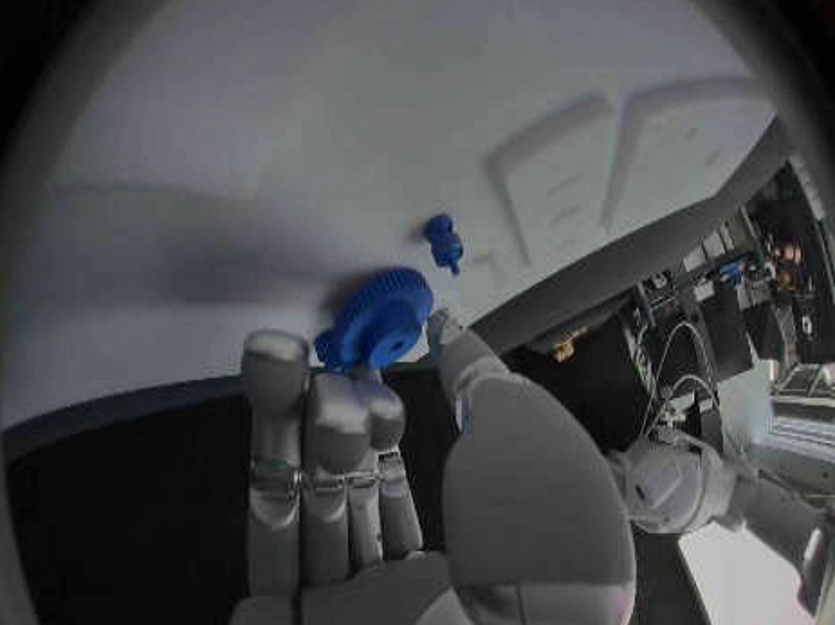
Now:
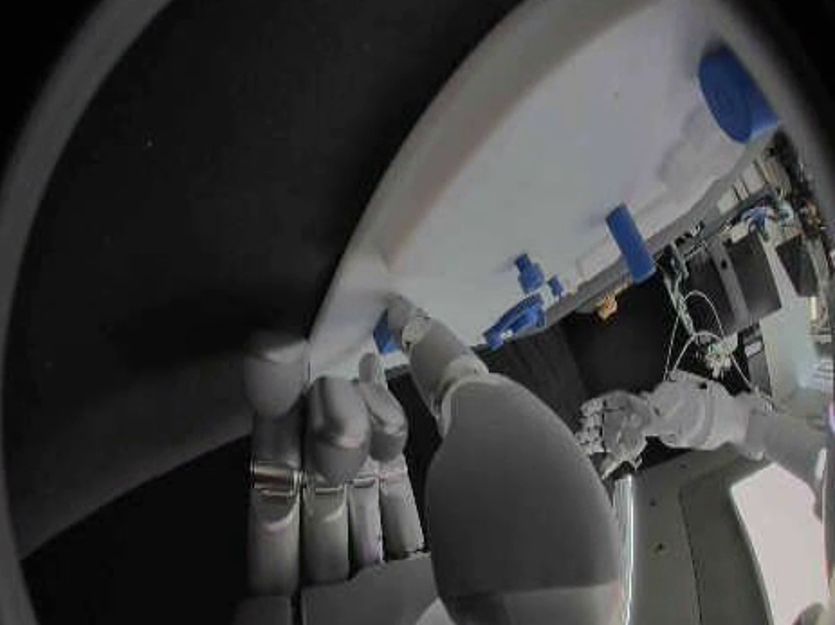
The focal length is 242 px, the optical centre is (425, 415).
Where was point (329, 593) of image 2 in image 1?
on the gripper
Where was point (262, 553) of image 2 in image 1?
on the gripper
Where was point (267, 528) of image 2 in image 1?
on the gripper
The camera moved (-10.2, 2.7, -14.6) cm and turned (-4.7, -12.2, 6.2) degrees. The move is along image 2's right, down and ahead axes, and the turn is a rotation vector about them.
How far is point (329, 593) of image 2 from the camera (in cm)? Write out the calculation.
Match in image 1: it moves with the camera, so can't triangulate
Depth by eye ~ 7.8 cm
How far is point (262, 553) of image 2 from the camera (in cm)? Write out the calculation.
Match in image 1: it moves with the camera, so can't triangulate
Depth by eye ~ 7.4 cm
